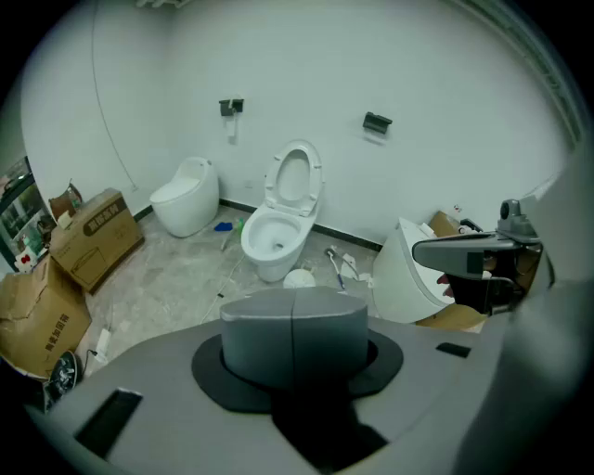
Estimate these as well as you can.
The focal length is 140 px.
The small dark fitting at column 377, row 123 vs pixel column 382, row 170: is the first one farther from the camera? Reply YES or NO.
NO
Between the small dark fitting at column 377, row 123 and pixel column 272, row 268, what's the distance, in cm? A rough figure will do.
About 121 cm apart.
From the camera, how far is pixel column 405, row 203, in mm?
1006 mm, roughly.
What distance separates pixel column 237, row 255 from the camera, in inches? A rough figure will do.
Estimated at 42 in.
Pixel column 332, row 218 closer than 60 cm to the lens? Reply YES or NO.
NO
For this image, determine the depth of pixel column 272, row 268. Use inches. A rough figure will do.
35 in.
